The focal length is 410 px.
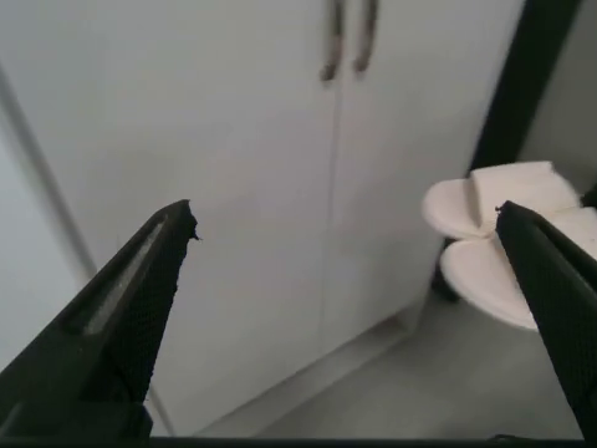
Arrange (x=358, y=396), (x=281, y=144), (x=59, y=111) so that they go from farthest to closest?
(x=358, y=396)
(x=281, y=144)
(x=59, y=111)

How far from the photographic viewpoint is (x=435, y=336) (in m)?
0.820

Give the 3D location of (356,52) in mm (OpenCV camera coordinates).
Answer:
(46, -136, 324)

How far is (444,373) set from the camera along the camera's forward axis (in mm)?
763

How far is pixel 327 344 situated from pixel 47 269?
41.6cm

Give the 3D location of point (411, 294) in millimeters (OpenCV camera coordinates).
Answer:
(185, 116, 664)

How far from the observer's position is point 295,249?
16.20 inches

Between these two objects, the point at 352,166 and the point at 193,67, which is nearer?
the point at 193,67

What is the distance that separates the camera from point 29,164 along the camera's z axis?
8.73 inches

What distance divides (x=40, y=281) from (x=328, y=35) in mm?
257

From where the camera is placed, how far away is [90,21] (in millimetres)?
207

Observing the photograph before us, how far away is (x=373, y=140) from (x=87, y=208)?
255mm

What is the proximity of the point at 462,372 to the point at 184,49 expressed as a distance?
0.756m

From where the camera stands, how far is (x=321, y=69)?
31.1 centimetres

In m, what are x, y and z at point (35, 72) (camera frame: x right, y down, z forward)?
(-0.129, -0.074, 0.203)

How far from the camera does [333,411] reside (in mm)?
704

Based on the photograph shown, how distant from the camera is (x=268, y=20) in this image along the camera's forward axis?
0.872 ft

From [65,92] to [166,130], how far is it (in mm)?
60

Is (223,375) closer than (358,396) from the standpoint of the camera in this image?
Yes

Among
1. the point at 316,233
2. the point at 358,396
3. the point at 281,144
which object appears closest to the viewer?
the point at 281,144

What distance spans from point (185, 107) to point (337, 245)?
0.792ft

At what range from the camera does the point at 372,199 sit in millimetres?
442

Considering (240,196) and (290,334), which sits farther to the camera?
(290,334)
